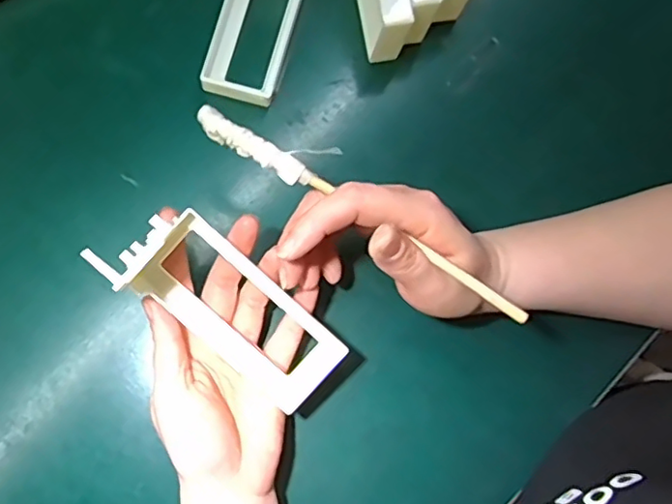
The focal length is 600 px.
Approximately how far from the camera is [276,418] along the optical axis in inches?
13.33

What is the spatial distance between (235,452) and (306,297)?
0.320 feet

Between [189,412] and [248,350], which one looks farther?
[248,350]

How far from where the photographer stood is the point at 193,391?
1.018 feet

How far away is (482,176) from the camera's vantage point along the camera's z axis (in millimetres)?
444

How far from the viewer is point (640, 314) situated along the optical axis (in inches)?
15.77

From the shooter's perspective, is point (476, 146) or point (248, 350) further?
point (476, 146)

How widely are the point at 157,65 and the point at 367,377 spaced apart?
0.877ft

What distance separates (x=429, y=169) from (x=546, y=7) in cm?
16.2

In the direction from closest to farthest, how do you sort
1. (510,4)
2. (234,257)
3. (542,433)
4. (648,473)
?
1. (648,473)
2. (234,257)
3. (542,433)
4. (510,4)

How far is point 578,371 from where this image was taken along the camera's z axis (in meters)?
0.419

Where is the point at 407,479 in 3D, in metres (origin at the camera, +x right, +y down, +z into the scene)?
(0.041, 0.142, 0.390)

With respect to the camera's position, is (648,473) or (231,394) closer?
(648,473)

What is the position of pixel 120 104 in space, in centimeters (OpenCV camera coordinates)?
(-15.8, -10.8, 41.8)

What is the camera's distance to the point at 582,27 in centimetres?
49.5

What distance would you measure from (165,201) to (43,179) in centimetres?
9.3

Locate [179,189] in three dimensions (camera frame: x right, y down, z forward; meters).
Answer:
(-0.110, -0.044, 0.404)

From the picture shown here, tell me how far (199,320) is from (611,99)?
34.8 centimetres

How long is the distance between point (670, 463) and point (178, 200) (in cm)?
30.0

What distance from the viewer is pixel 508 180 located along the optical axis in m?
0.450

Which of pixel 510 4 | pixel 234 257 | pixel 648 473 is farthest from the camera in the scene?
pixel 510 4

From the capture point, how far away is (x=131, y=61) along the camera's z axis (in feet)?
1.390

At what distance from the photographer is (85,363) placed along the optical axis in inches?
14.59
